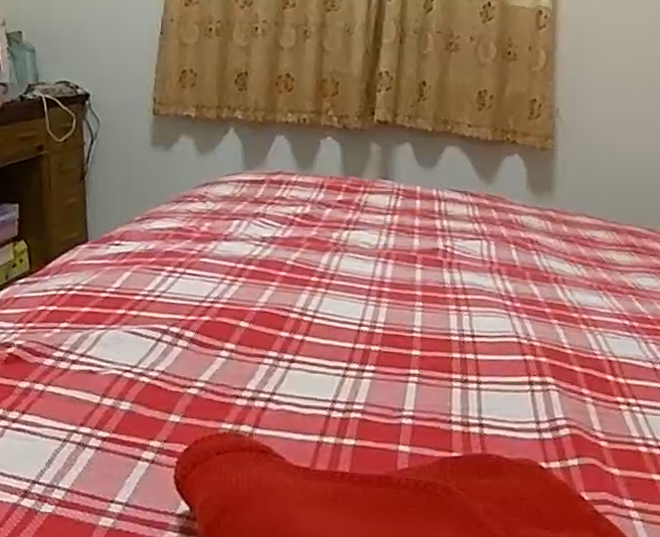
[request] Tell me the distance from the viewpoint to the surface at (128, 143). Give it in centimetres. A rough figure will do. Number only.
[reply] 242
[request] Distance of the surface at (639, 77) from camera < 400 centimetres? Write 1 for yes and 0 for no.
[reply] 1
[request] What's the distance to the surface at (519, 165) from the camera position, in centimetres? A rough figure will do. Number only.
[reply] 225
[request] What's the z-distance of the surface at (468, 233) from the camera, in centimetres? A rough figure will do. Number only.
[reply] 106
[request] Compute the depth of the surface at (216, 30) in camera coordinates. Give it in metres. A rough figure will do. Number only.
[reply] 2.21
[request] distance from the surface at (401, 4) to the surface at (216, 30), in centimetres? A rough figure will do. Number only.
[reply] 68
